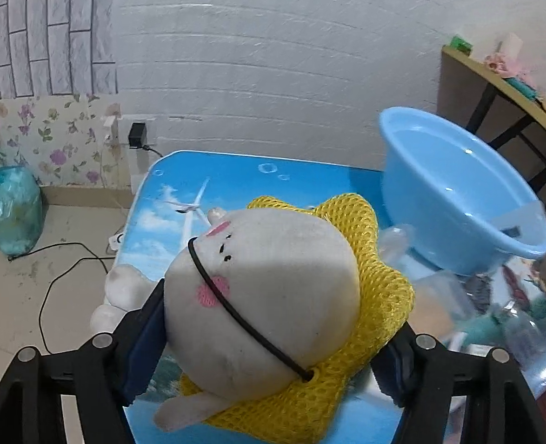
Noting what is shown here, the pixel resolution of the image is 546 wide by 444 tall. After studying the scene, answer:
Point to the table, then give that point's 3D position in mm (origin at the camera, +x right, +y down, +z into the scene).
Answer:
[242, 180], at (-34, -46, 313)

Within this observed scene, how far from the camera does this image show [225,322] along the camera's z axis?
3.33 inches

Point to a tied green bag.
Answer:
(5, 214)

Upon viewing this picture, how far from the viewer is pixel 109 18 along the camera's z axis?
0.468 meters

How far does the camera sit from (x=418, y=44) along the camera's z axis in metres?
0.610

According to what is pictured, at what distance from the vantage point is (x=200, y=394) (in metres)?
0.090

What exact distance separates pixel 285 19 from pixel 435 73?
48.1cm

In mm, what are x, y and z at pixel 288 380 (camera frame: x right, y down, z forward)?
(5, 51, 82)

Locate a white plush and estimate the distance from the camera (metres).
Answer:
[261,292], 0.086 metres

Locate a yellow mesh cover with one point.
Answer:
(364, 318)

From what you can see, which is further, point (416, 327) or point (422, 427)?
point (416, 327)

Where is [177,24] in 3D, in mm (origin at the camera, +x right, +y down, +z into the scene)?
(-220, -460, 523)

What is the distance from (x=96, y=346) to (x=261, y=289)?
54 mm

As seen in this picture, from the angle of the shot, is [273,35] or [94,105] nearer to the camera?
[273,35]

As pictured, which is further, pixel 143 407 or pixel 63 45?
pixel 63 45

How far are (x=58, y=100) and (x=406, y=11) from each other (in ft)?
3.260

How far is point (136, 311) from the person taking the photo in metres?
0.086

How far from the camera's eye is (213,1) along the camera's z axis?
0.496 metres

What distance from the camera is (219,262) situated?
0.093 meters

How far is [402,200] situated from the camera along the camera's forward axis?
0.856 feet

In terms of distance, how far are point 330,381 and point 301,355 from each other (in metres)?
0.013
